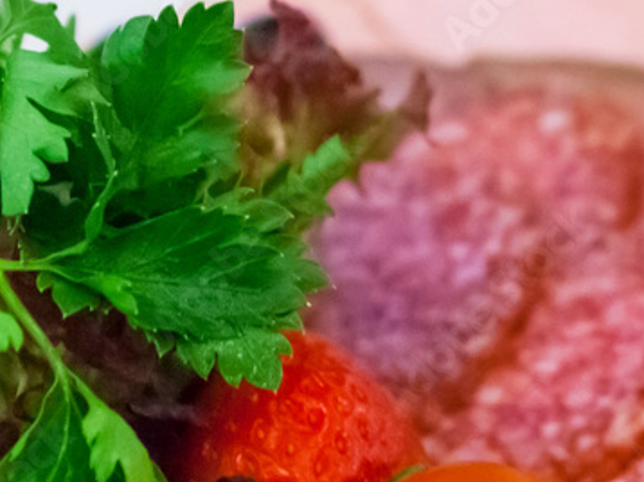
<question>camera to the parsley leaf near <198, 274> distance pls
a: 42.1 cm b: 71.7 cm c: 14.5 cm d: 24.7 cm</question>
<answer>d</answer>
